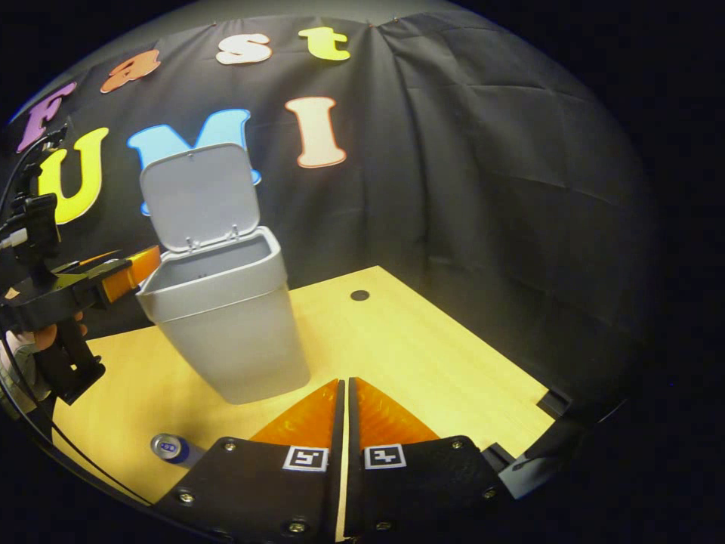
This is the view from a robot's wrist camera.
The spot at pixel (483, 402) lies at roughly 322 millimetres from the camera.
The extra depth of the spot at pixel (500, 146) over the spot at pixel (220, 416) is 292 millimetres.
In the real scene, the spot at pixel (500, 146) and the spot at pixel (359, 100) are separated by 515 millimetres, point to point.
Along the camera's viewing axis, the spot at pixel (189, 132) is 420 millimetres out.
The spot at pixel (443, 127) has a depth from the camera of 677 millimetres.
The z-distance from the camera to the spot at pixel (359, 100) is 651 millimetres.
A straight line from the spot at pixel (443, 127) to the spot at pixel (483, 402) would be 915 millimetres long.
